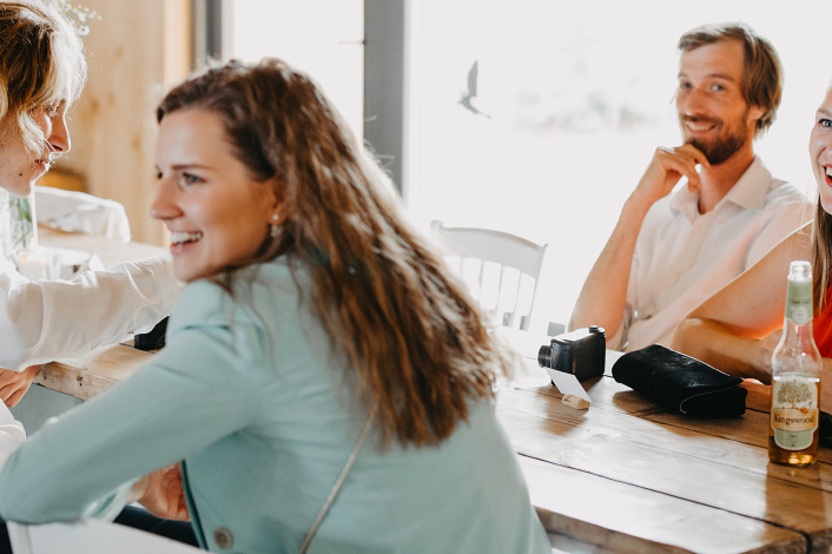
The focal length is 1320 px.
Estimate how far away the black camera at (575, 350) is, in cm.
199.9
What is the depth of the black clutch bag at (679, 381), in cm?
183.8
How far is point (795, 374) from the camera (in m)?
1.54
